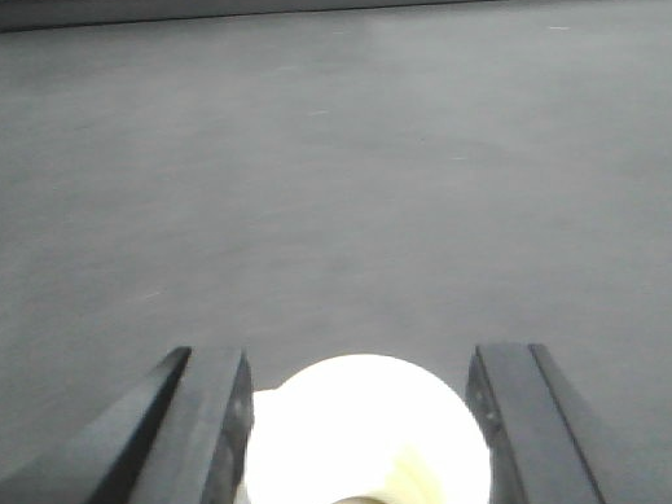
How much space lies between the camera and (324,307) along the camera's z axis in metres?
0.482

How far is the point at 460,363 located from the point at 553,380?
1.155ft

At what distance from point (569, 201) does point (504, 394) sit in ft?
1.721

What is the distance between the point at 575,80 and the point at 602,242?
0.985 feet

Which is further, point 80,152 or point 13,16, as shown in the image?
point 13,16

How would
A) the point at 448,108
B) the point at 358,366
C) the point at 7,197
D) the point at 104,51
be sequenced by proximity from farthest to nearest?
the point at 104,51 → the point at 448,108 → the point at 7,197 → the point at 358,366

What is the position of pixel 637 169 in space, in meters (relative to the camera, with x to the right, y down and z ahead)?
(0.293, -0.081, 0.616)

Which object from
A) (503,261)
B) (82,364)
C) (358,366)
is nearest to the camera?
(358,366)

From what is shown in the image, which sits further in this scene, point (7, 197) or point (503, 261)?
point (7, 197)

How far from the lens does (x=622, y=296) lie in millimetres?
488

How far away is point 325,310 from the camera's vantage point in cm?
48.0

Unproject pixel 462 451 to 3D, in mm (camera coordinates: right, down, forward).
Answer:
(20, 31, 103)

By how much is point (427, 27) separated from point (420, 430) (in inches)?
31.55

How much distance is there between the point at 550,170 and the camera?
2.022ft

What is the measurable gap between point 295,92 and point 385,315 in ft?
1.174

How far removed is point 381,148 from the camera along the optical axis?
0.649 m

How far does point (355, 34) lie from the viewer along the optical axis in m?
0.851

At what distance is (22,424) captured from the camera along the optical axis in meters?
0.413

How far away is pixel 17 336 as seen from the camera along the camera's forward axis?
46.8 cm

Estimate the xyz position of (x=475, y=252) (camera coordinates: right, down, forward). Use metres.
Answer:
(0.115, 0.000, 0.527)

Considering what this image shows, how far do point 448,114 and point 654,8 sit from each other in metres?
0.445

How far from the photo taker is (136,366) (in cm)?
44.4

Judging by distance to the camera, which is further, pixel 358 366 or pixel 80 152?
pixel 80 152
